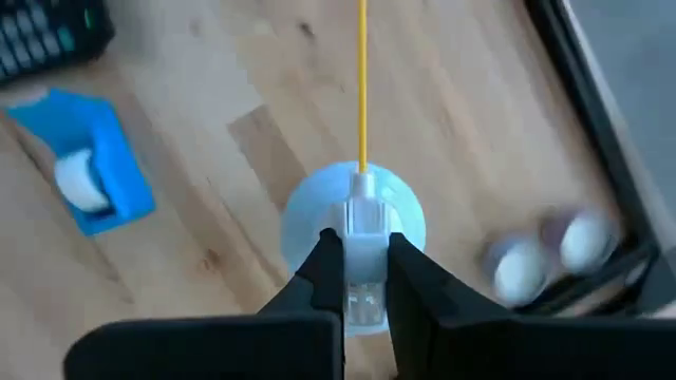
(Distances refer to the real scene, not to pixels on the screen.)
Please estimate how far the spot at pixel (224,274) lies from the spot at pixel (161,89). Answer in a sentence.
A straight line from the spot at pixel (224,274) to the spot at pixel (161,89) would be 0.19 m long.
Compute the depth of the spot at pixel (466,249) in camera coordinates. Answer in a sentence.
The spot at pixel (466,249) lies at roughly 0.37 m from the camera.
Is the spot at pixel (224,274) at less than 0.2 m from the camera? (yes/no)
no
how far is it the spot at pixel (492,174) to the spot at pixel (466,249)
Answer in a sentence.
distance from the spot at pixel (492,174) to the spot at pixel (466,249) is roughly 0.08 m
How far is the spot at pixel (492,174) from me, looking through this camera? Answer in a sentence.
Relative to the camera, the spot at pixel (492,174) sits at a depth of 0.36 m.
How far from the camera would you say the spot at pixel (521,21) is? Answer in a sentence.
The spot at pixel (521,21) lies at roughly 0.34 m from the camera.
